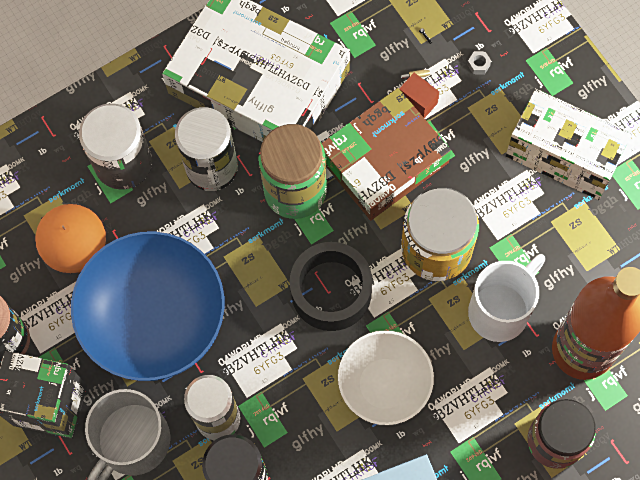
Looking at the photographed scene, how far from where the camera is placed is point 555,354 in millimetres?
1680

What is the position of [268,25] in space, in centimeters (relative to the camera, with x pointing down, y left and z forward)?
(-27.0, 6.5, 176.4)

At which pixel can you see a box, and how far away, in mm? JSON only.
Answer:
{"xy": [567, 144], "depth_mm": 1693}

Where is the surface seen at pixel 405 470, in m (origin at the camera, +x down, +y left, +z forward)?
(0.266, -0.099, 1.621)

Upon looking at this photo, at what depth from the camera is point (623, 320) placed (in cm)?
147.7

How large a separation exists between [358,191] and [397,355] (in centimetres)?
20.5

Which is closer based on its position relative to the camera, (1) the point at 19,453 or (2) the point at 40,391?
(2) the point at 40,391

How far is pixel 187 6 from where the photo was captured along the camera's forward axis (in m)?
2.849

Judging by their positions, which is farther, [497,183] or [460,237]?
[497,183]

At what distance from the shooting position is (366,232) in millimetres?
1746

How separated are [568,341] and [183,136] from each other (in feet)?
1.664

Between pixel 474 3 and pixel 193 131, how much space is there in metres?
0.434

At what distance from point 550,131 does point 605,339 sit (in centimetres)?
30.9

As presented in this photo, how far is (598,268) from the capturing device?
172.6 cm

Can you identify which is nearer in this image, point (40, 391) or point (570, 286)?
point (40, 391)

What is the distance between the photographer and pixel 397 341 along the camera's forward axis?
66.06 inches

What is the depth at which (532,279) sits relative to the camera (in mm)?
1626

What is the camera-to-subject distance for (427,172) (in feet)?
5.707
